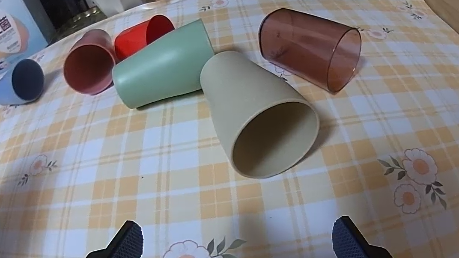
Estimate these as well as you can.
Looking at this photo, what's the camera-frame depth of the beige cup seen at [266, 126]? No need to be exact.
23cm

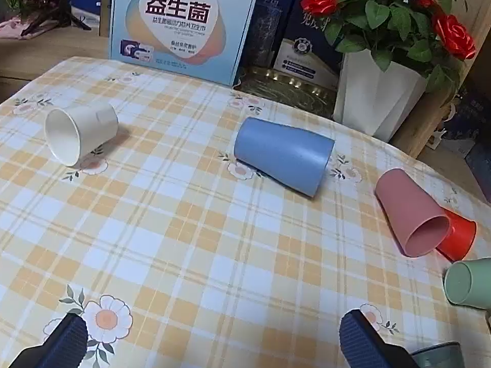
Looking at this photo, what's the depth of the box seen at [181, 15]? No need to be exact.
49cm

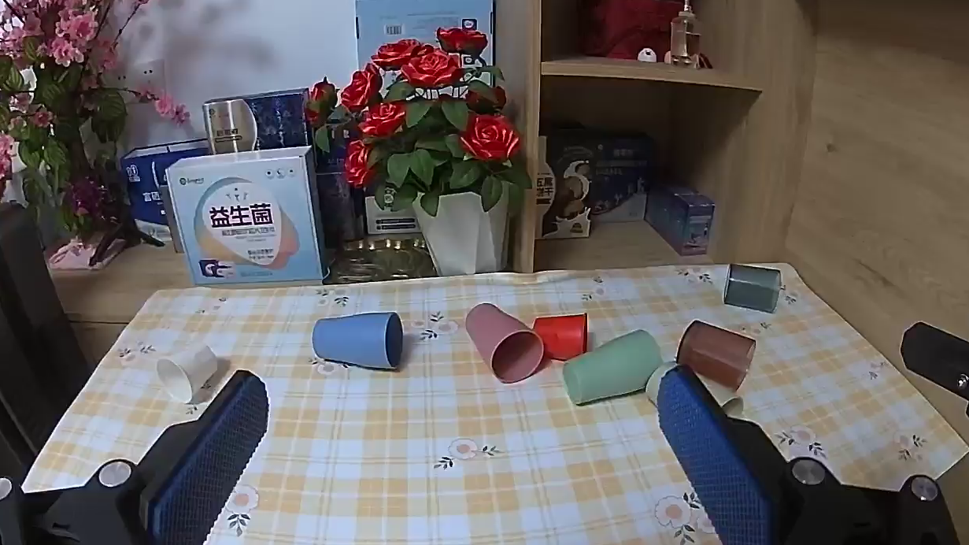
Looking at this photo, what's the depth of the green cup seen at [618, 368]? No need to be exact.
52cm

